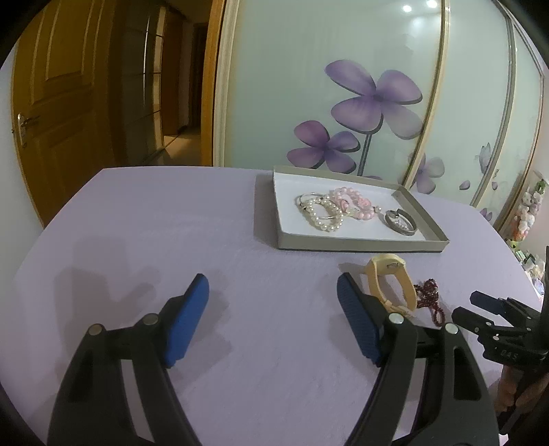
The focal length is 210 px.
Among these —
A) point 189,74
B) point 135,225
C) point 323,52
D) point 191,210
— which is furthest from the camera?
point 189,74

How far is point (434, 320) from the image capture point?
0.597ft

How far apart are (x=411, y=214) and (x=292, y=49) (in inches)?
23.35

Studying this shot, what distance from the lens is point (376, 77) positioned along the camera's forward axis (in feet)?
1.801

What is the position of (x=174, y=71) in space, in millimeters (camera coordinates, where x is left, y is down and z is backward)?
(1436, -2206, -2200)

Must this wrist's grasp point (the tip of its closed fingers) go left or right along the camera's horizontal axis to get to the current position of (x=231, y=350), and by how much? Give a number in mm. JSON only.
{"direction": "left", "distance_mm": 36}

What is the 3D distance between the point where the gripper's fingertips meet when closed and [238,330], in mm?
76

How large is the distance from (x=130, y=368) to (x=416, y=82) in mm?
1046

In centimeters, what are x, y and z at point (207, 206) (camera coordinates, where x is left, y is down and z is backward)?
(9.8, -2.6, -30.2)

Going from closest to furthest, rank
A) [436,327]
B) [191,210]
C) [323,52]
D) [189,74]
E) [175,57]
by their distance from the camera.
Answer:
[436,327] < [191,210] < [323,52] < [175,57] < [189,74]

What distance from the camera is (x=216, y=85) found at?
54.8 centimetres

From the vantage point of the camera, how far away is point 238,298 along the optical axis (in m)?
0.193

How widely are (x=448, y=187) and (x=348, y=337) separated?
1240 millimetres

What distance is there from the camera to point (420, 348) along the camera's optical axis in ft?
0.191

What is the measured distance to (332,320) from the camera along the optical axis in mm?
184

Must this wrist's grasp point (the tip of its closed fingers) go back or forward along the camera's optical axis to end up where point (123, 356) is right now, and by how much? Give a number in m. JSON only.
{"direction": "back", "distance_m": 0.076}

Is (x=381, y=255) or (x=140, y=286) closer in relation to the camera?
(x=140, y=286)

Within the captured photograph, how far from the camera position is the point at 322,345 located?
6.43 inches

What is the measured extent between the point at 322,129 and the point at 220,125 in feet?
1.164

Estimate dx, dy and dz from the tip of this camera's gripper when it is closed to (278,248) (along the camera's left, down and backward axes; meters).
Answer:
(-0.006, -0.005, -0.123)

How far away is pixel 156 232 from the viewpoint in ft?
0.804

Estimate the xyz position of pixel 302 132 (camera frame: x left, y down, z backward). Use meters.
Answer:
(-0.101, -0.321, -0.691)

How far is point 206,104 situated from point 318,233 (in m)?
0.566

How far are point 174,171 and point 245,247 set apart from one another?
0.249m

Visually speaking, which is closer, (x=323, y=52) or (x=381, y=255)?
(x=381, y=255)

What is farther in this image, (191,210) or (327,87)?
(327,87)

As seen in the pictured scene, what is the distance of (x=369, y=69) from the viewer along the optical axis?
532 mm
